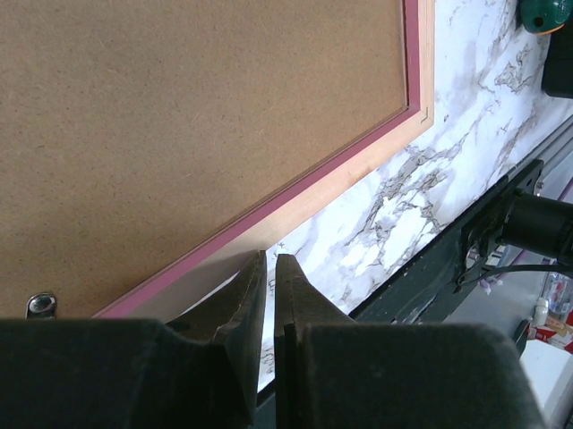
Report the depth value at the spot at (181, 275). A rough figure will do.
13 cm
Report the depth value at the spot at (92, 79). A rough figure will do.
10 cm
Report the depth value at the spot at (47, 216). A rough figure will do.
10 cm
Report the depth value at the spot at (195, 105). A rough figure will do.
12 cm
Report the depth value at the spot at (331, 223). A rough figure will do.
21 cm
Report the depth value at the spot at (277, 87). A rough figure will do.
14 cm
